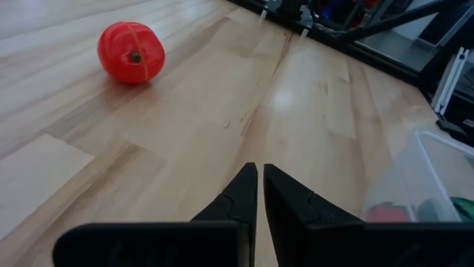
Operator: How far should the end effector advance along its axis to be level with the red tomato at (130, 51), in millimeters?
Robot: Only counting the approach direction, the red tomato at (130, 51) is forward of the fingertip plane by 130 millimeters.
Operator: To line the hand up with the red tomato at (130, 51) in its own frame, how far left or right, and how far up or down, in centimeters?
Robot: Aligning the claw with the red tomato at (130, 51) in gripper coordinates takes 10.8 centimeters to the left and 5.3 centimeters up.
